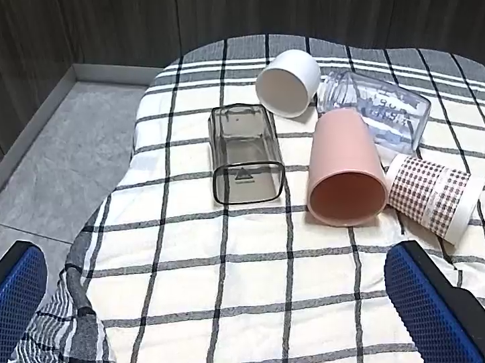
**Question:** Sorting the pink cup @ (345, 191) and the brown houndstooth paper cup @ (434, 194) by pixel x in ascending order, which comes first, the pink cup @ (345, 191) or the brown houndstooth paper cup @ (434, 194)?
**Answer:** the pink cup

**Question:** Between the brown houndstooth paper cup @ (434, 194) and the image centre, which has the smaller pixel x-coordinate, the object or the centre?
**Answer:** the centre

